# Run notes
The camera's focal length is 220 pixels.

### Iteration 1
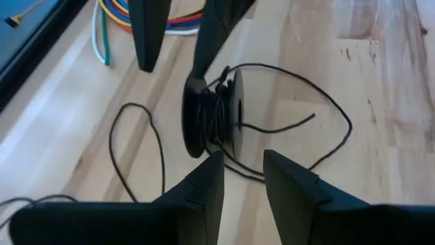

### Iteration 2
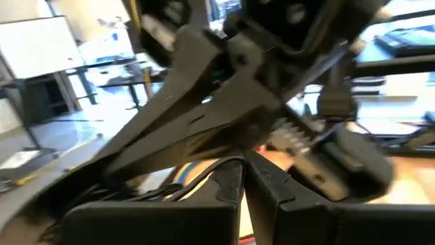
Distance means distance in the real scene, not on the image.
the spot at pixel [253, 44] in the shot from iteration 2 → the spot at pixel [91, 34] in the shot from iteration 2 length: 443.2 cm
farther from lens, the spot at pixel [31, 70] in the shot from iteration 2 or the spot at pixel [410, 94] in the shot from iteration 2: The spot at pixel [31, 70] in the shot from iteration 2
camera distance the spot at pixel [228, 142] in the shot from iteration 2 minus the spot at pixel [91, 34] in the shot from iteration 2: -356.4 cm
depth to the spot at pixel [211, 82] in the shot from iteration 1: 22.7 cm
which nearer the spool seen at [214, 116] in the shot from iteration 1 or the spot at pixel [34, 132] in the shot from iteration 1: The spool seen at [214, 116] in the shot from iteration 1
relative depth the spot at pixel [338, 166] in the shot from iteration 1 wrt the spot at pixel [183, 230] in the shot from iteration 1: 13.0 cm
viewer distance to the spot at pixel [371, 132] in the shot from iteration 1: 17.6 cm
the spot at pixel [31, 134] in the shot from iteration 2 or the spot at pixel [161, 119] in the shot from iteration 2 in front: The spot at pixel [161, 119] in the shot from iteration 2
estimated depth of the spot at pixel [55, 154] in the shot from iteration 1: 21.8 cm
